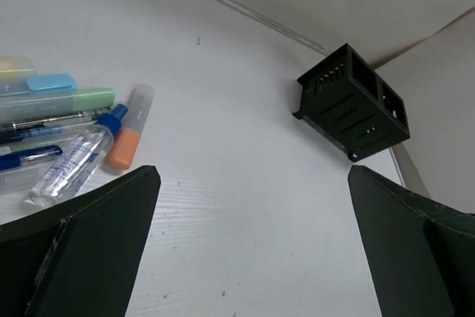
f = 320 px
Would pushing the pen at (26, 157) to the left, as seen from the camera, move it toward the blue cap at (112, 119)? No
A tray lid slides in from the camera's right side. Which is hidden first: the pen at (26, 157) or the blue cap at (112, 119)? The blue cap
